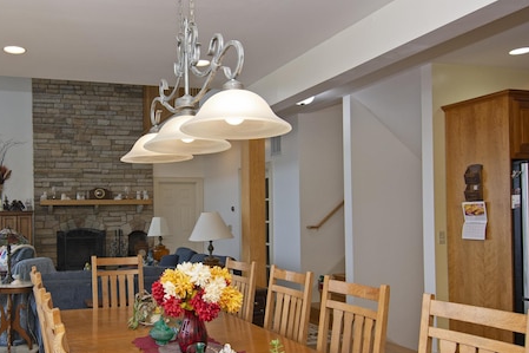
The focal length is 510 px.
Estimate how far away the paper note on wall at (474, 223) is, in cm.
401.6
